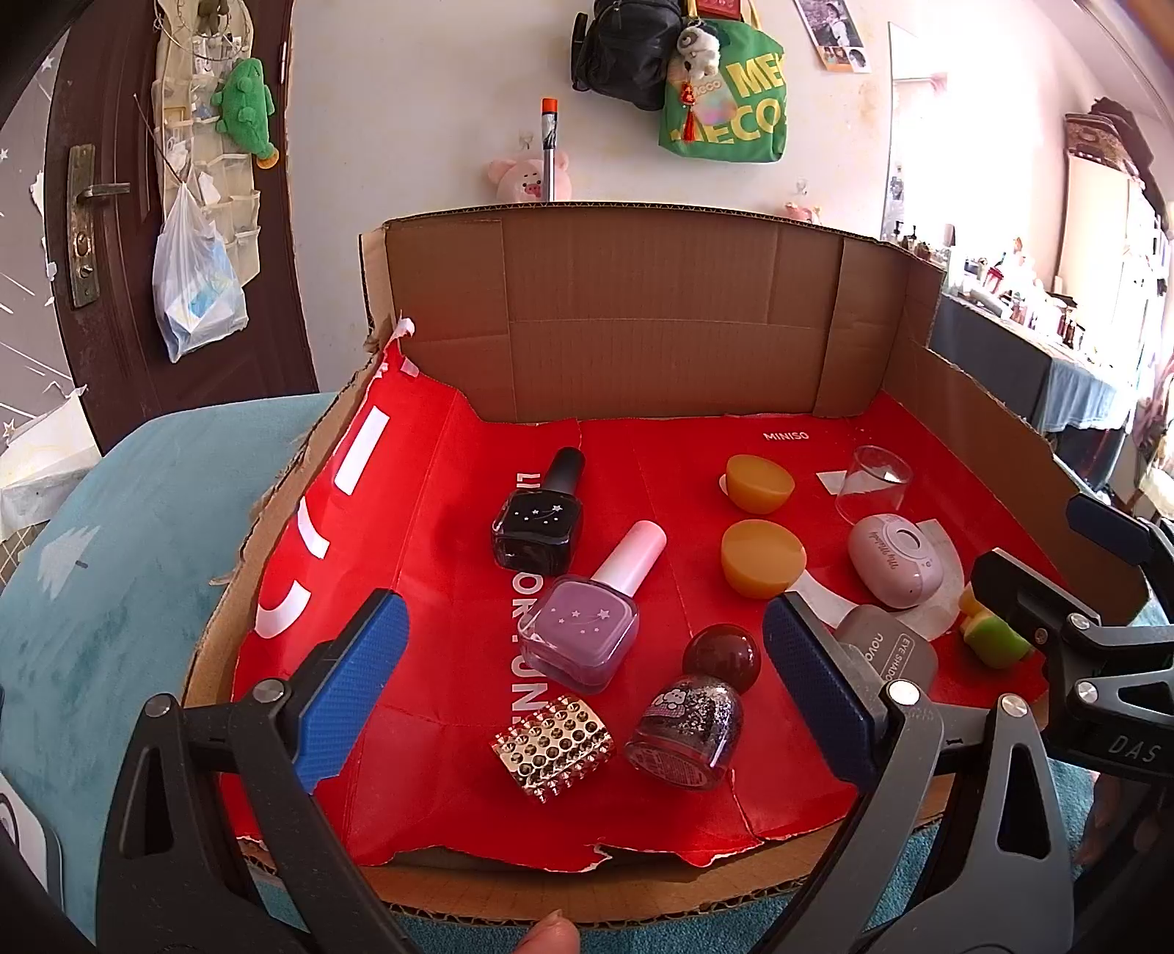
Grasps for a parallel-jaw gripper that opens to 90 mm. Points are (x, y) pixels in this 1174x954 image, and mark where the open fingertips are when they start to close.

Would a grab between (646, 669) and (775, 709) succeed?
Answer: Yes

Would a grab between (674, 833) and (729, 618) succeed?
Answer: Yes

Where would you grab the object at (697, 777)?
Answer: [[627, 689], [763, 737]]

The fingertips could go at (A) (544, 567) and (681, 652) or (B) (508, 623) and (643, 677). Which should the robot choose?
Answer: B

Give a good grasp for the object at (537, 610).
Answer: [[477, 602], [704, 600]]

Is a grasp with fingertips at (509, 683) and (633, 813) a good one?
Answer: Yes

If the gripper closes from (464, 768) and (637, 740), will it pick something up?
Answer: No

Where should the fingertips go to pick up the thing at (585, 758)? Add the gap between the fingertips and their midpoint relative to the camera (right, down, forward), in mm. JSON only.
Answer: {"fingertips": [[509, 706], [601, 809]], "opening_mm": 45, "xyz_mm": [-9, 86, 115]}

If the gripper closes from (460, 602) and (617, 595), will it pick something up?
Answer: No

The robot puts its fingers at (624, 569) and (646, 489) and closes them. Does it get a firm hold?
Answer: No

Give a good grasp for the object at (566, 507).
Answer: [[481, 526], [603, 550]]

